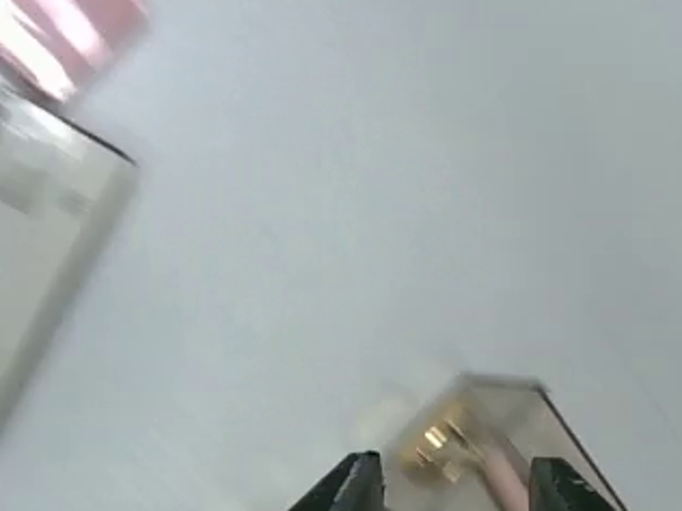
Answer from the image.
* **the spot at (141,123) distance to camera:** 13.4 in
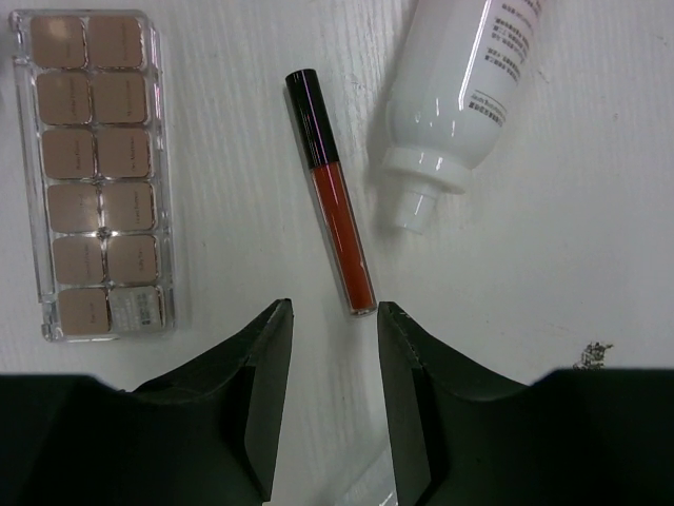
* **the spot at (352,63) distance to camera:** 6.9 in
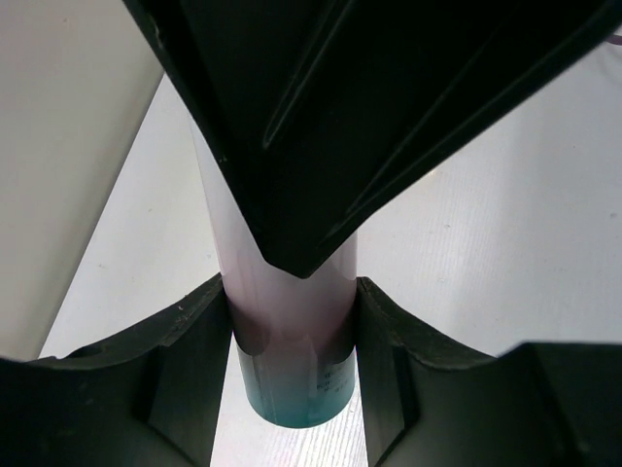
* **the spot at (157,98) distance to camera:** 23.6 in
